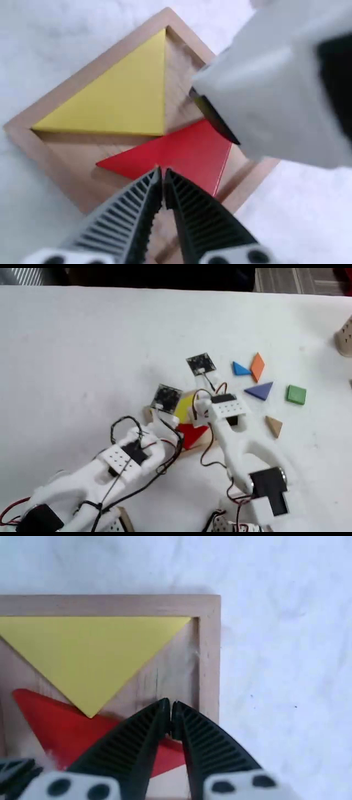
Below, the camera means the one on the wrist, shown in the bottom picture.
<question>how about the point at (111, 696), is it farther than 28cm from the camera
Yes or no?</question>
<answer>No</answer>
<question>how far away is the red triangle at (60, 725) from the camera in this shot
Answer in cm. Leave out the unit.</question>
<answer>14.1</answer>
<question>Report the point-to-point distance between the red triangle at (60, 725) and the point at (111, 696). Answer in cm. Leave out the unit.</question>
<answer>3.3</answer>
<question>For this image, determine the depth of the point at (137, 677). Answer in cm. Leave out the unit.</question>
<answer>14.4</answer>
<question>If I'm looking through this camera, how far away is the point at (67, 602) in cm? Leave out the unit.</question>
<answer>13.3</answer>
<question>In this picture, how far from the camera is the point at (111, 636) in cm? Leave out the unit.</question>
<answer>13.5</answer>
<question>Range to the point at (48, 687) in cm? Leave out the unit.</question>
<answer>14.4</answer>
